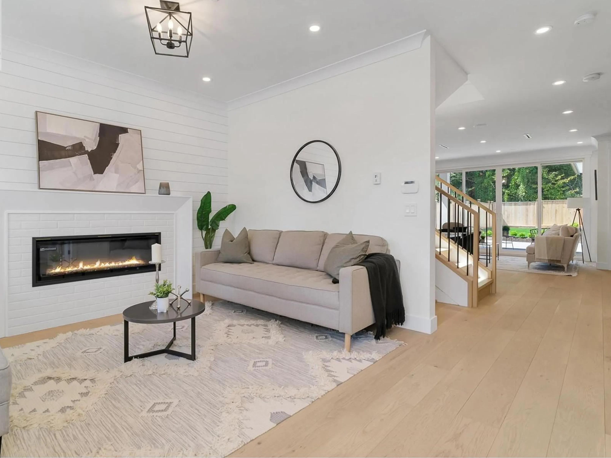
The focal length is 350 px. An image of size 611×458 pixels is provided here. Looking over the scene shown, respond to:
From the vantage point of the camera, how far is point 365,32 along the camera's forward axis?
3.12 meters

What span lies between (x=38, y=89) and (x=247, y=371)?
3374mm

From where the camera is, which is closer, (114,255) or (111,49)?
(111,49)

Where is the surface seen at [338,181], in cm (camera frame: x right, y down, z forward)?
(37, -54, 394)

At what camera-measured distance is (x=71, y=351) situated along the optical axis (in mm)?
2744

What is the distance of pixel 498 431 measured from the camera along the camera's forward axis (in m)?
1.86

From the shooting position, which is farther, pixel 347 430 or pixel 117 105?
pixel 117 105

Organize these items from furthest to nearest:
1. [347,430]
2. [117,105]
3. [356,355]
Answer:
[117,105] > [356,355] > [347,430]

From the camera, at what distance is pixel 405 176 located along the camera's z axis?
11.2 feet

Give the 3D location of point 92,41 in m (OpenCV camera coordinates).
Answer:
(-2.04, -1.80, 3.10)

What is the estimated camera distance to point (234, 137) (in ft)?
16.6

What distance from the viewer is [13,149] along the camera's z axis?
3098mm

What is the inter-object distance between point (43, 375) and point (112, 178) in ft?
7.07

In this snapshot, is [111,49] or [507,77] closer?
[111,49]

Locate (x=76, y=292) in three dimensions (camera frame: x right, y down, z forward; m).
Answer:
(-2.42, 0.67, 3.53)

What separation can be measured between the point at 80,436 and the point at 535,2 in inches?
164

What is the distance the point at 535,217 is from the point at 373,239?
25.8 feet

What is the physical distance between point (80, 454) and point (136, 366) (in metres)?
0.93

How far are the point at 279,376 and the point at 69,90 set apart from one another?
3541 millimetres

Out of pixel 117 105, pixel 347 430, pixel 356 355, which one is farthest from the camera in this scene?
pixel 117 105

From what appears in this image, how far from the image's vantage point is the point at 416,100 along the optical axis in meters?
3.30

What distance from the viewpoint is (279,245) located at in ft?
13.8

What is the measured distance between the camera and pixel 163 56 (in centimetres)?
348
